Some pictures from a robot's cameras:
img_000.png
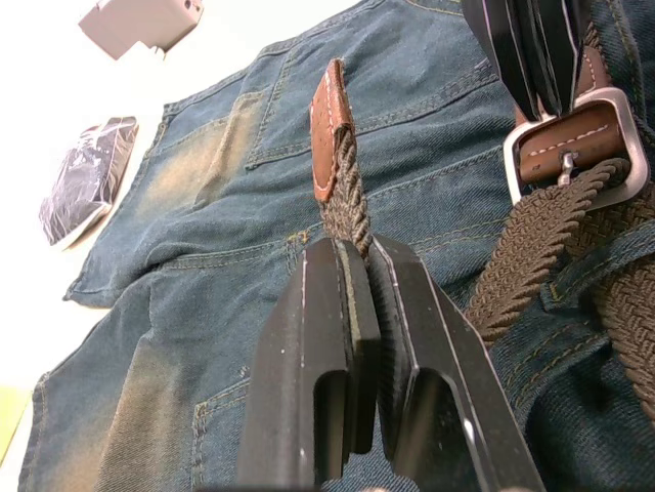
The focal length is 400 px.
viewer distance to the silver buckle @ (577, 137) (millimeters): 149
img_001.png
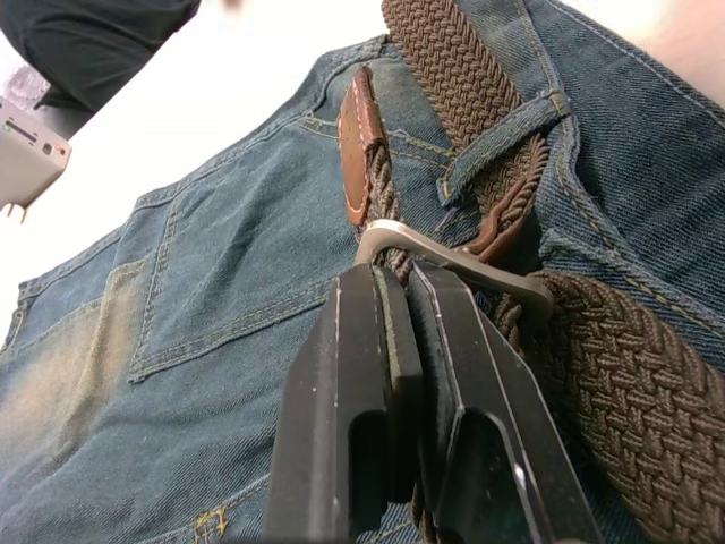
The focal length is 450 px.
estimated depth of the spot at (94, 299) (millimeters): 351
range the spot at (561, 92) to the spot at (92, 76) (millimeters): 886
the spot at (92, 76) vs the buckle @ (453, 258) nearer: buckle @ (453, 258)
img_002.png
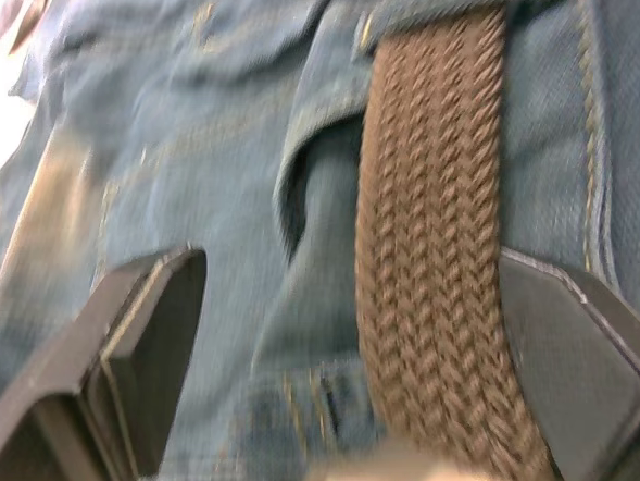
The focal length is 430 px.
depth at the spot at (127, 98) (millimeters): 259
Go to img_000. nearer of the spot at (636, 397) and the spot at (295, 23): spot at (636, 397)
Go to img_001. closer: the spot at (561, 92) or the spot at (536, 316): spot at (536, 316)
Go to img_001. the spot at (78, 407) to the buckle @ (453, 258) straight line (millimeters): 282
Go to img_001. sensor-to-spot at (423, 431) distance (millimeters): 65
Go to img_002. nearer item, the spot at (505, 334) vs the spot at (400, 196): spot at (505, 334)
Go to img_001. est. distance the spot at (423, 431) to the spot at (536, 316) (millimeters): 50
